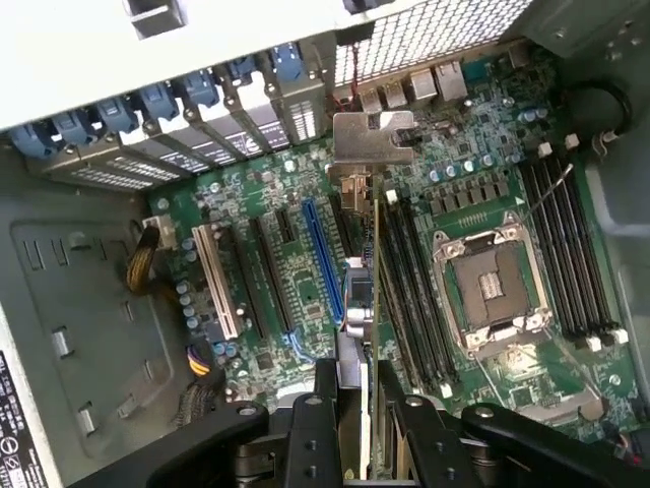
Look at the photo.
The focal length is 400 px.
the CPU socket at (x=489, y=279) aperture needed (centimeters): 7.7
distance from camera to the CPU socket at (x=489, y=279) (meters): 0.301
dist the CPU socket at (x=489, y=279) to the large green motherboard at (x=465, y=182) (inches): 2.9
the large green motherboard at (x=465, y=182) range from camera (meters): 0.298
